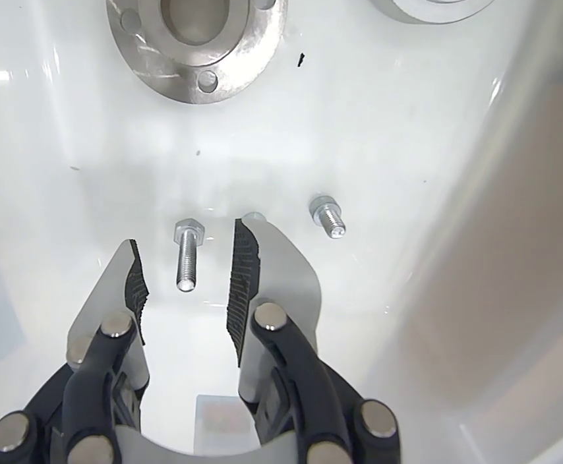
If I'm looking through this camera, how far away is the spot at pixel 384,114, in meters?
0.136 m

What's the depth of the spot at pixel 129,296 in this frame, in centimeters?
9.3 cm

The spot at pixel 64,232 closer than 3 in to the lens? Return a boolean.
false

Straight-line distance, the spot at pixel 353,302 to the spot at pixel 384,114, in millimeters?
105 mm

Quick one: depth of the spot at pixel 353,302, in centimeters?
19.3 cm

